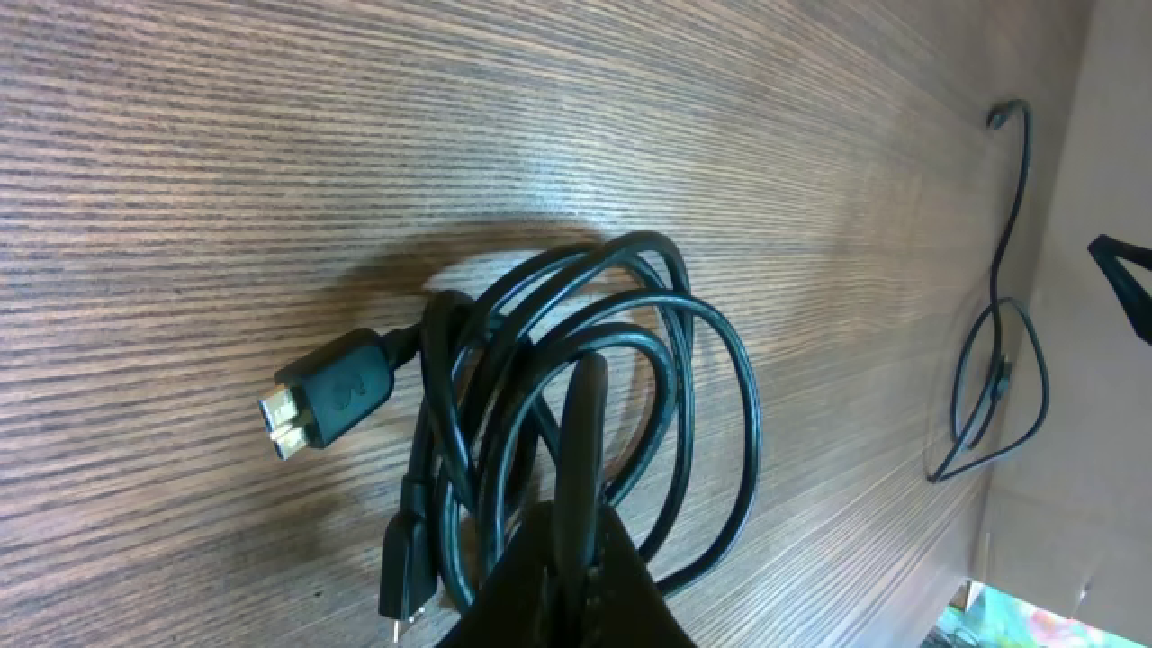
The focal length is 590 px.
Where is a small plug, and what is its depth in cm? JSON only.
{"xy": [405, 585], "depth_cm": 12.5}
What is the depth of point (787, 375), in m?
0.29
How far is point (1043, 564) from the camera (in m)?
0.71
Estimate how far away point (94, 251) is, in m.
0.10
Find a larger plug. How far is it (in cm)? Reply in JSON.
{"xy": [333, 396], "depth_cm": 11.0}
